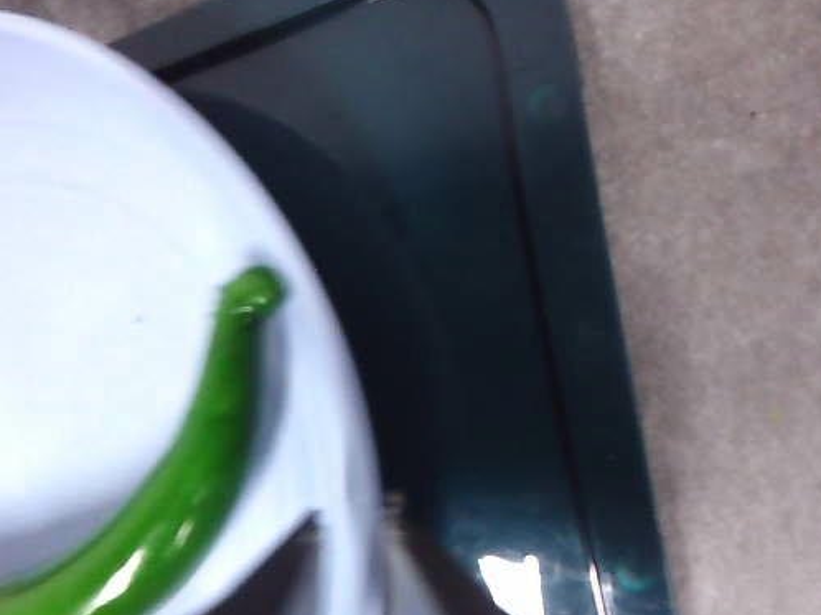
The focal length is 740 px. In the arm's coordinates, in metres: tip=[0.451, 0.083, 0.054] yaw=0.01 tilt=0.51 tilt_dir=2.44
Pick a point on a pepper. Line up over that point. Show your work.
Pepper: pixel (170, 511)
Going straight down, the gripper lands at: (379, 550)
Offset right in the image ≈ -0.041 m
Offset up in the image ≈ 0.004 m
Image right, in the arm's axes = (cos(yaw), sin(yaw)) = (cos(0.01), sin(0.01)) = (1.000, 0.010)
Image up, in the arm's axes = (-sin(yaw), cos(yaw)) = (-0.010, 1.000)
Move = offset right × image right + offset up × image up = -0.041 × (1.000, 0.010) + 0.004 × (-0.010, 1.000) = (-0.041, 0.004) m
Target = tip + move = (0.451, 0.083) + (-0.041, 0.004) = (0.410, 0.087) m
Length of the move = √((-0.041)² + 0.004²) = 0.041 m
Lined up already (within 0.02 m)? 0.041 ≥ 0.02, so no
